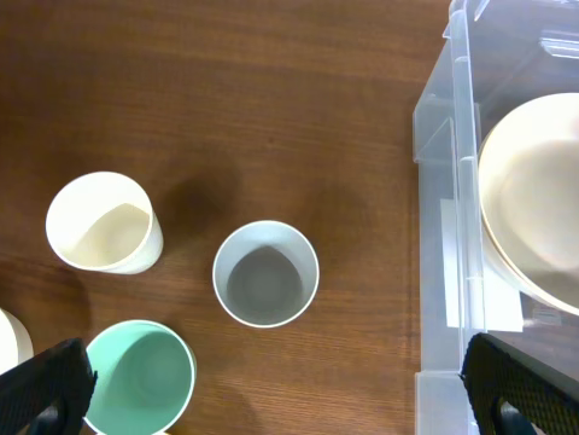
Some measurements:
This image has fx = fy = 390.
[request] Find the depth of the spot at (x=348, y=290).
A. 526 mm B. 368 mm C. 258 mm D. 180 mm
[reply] B. 368 mm
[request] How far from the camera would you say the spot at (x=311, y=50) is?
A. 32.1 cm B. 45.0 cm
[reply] B. 45.0 cm
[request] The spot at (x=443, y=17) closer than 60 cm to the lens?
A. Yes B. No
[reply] A. Yes
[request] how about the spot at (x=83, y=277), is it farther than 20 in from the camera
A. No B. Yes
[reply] A. No
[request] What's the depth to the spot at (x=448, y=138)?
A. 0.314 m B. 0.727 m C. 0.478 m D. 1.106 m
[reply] A. 0.314 m
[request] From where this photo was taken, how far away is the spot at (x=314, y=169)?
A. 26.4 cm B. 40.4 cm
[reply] B. 40.4 cm
